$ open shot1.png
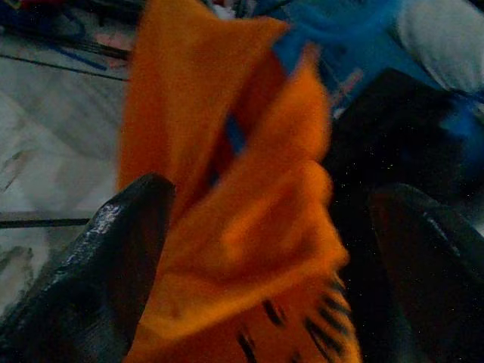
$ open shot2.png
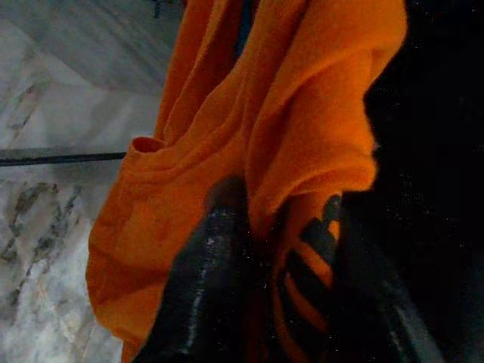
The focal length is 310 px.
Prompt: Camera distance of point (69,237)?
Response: 0.683 metres

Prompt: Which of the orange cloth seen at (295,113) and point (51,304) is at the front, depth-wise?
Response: The orange cloth seen at (295,113)

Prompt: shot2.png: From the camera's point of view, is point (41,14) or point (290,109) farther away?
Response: Point (41,14)

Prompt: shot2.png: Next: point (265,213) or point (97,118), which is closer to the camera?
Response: Point (265,213)

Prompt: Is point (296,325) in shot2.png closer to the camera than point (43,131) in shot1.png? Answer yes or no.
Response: Yes

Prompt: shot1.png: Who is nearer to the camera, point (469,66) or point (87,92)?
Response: Point (469,66)

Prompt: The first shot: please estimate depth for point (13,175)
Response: 0.814 metres

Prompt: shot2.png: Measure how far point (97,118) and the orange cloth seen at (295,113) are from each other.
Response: 0.881 metres

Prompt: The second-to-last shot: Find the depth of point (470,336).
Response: 0.062 metres

